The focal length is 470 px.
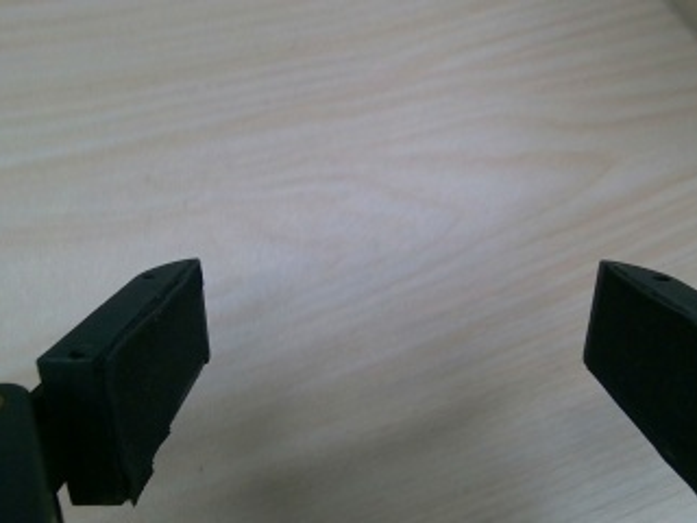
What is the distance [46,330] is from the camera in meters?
0.125

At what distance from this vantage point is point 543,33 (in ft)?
0.598

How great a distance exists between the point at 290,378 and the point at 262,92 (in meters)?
0.099

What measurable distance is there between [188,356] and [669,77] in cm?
19.5

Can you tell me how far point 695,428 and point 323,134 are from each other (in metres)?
0.125

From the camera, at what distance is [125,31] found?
173 mm

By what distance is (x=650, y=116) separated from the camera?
0.166 m

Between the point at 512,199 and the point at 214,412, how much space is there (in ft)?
0.352

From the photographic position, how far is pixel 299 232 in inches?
5.53

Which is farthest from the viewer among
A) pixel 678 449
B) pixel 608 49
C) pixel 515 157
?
pixel 608 49

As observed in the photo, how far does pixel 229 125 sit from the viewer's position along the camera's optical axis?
156 mm

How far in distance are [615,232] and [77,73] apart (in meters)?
0.187

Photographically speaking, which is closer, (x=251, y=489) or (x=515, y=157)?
(x=251, y=489)

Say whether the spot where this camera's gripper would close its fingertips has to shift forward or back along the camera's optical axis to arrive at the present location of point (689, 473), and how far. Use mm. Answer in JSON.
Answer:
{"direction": "back", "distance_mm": 41}

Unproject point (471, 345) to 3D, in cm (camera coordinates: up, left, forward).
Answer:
(-2.3, -3.4, 12.8)

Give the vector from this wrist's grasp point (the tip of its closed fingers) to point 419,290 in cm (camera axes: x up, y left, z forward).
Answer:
(-0.2, -0.8, 2.1)

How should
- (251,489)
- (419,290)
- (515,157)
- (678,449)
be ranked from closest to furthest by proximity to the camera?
(678,449)
(251,489)
(419,290)
(515,157)

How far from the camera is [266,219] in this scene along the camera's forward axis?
14.2 cm

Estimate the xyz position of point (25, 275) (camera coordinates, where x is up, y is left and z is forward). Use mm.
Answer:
(-4, 90, 131)

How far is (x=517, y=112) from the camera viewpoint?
0.164 metres

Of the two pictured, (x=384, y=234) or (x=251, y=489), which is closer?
(x=251, y=489)

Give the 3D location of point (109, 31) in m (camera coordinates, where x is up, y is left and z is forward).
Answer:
(0.084, 0.087, 0.172)

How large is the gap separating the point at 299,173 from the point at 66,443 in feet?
0.335

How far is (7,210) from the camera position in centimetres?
13.9

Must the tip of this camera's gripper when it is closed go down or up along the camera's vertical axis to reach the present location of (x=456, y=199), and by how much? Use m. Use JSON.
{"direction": "up", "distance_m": 0.026}

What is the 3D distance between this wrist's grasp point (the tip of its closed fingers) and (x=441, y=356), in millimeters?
27

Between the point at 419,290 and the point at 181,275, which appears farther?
the point at 419,290
